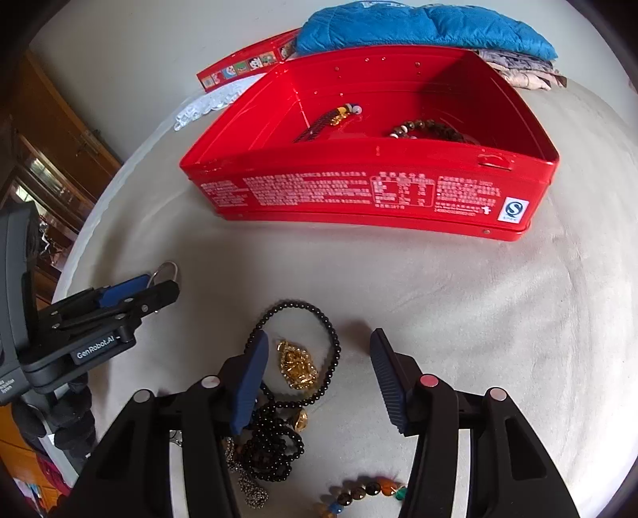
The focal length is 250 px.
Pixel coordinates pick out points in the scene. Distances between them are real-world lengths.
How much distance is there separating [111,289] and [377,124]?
0.300 metres

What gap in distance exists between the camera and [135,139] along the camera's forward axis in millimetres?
882

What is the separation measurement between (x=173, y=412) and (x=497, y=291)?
16.3 cm

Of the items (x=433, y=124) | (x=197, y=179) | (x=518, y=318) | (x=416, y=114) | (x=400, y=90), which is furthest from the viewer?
(x=400, y=90)

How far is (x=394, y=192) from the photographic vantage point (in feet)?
0.407

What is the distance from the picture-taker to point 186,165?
146 millimetres

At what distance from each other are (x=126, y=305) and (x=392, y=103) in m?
0.321

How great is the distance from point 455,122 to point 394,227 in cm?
15.6

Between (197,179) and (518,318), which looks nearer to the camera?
(518,318)

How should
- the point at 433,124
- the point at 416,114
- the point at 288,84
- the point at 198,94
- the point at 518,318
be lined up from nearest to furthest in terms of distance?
the point at 518,318 → the point at 433,124 → the point at 416,114 → the point at 288,84 → the point at 198,94

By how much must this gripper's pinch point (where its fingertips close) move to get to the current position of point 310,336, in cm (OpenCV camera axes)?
(-0.6, 0.0, 0.7)

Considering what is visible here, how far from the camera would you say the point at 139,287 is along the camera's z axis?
18.3 cm

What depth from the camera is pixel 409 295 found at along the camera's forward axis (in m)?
0.130

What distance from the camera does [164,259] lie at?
8.23 inches

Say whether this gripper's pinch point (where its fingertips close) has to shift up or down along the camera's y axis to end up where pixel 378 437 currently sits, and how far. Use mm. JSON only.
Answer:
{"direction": "down", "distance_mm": 48}

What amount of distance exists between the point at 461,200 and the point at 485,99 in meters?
0.167

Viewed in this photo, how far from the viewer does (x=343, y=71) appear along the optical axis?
0.234m

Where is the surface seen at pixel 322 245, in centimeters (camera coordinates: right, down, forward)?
(0.2, -1.7, 16.1)

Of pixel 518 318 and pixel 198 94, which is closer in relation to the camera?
pixel 518 318

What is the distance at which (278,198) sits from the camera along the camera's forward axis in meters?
0.157

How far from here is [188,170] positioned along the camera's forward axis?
0.489 feet

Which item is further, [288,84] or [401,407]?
[288,84]

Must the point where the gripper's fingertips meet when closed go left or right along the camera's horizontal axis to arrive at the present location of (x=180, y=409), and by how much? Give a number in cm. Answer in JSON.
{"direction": "left", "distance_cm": 4.6}

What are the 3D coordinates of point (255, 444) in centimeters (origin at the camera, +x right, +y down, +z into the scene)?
(-3.7, 9.9, 11.1)

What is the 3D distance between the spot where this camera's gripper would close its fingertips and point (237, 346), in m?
0.057

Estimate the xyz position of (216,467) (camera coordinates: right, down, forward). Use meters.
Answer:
(-0.024, 0.046, 0.040)

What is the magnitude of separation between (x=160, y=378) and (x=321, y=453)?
0.137 m
